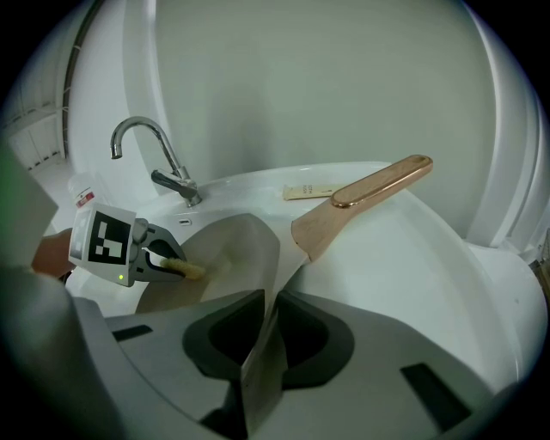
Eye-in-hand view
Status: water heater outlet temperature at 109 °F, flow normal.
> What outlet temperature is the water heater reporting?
The water heater is reporting an outlet temperature of 109 °F.
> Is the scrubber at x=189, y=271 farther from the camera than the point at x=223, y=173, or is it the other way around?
The point at x=223, y=173
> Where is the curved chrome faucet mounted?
On the white sink
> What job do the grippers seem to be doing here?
They seem to be scrubbing a pan over a sink.
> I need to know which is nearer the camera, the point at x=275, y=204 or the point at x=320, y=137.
The point at x=275, y=204
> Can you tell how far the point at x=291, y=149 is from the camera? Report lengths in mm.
370 mm
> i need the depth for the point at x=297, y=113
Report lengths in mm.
309 mm
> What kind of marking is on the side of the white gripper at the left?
It has a blocky black-and-white square marker on it.
